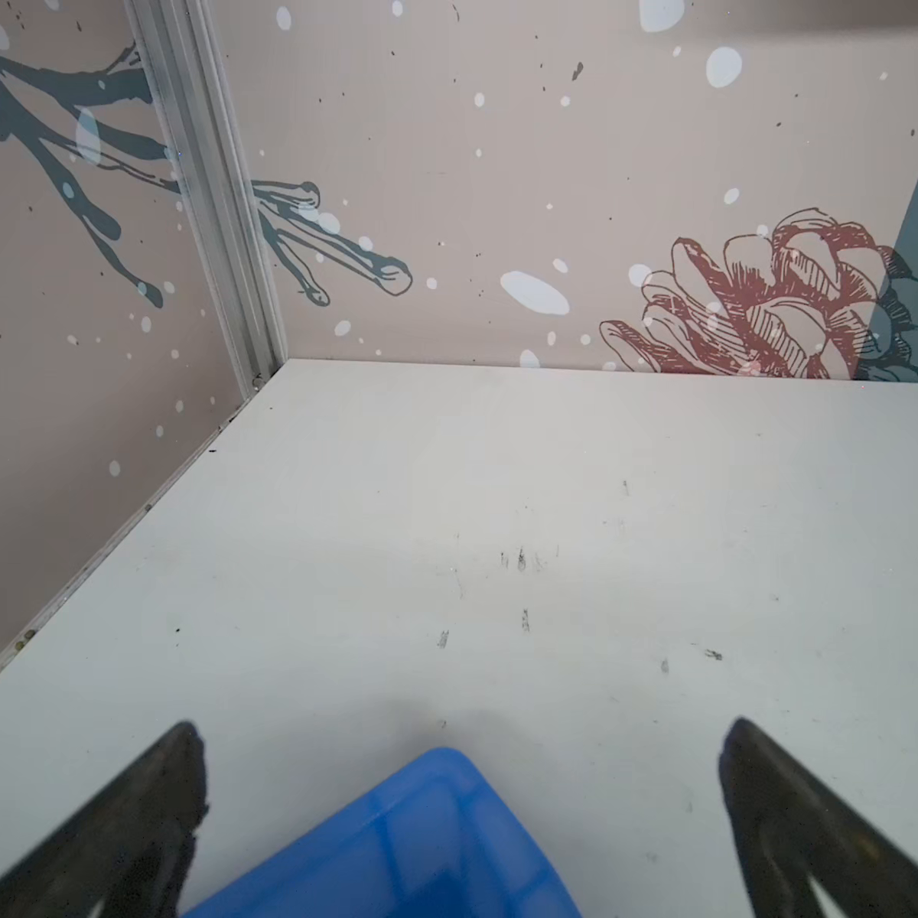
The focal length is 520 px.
how much up/down does the arm need to go, in the gripper's own frame, to face the blue bin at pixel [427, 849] straight on Answer: Nudge it 7.0 cm down.
From the fingertips, how far forward (along the gripper axis) is the blue bin? Answer: Roughly 2.0 cm ahead of the tips.
How far sideways must you move the gripper to be aligned with the blue bin? Answer: Should be 0.7 cm to the left.
